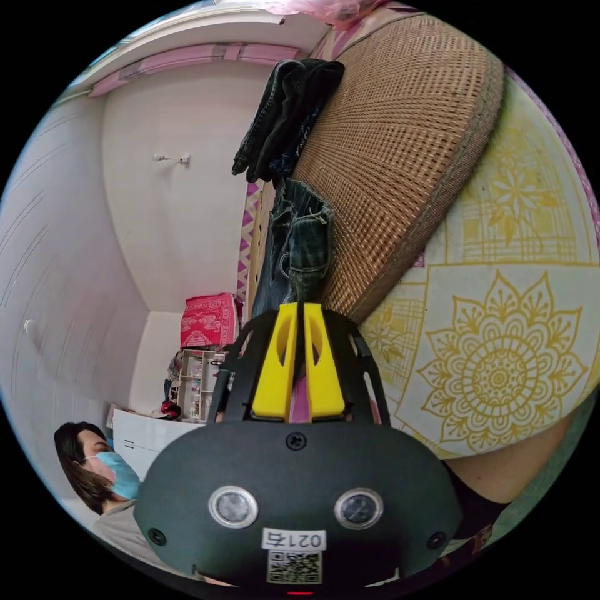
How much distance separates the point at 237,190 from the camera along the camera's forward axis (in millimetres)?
1899

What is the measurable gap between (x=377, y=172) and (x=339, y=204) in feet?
0.24

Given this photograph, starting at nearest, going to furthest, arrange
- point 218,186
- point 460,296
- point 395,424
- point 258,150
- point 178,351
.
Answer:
1. point 460,296
2. point 395,424
3. point 258,150
4. point 218,186
5. point 178,351

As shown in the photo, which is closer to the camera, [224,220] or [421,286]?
[421,286]

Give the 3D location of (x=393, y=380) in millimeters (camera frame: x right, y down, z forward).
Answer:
(73, 60, 125)

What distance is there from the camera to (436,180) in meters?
0.08

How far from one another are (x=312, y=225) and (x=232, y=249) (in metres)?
2.79

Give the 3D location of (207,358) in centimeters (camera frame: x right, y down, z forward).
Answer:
(-185.5, 101.2, 309.0)

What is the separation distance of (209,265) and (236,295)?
86.5cm

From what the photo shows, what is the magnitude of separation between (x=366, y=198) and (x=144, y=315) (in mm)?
4635

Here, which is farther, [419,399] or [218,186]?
[218,186]

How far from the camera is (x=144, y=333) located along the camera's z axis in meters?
2.97

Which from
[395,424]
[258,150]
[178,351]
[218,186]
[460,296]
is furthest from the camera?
[178,351]

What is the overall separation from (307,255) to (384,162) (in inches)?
4.73

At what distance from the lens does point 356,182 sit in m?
0.17

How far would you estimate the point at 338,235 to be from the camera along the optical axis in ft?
0.67

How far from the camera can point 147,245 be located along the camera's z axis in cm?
213.0

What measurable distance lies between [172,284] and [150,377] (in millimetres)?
1919

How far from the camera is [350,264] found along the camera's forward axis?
0.18m

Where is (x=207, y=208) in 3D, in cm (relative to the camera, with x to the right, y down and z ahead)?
(-128.4, -132.0, 200.3)

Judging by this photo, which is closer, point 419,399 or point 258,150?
point 419,399

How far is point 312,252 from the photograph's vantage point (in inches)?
7.05

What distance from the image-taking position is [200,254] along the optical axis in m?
2.56
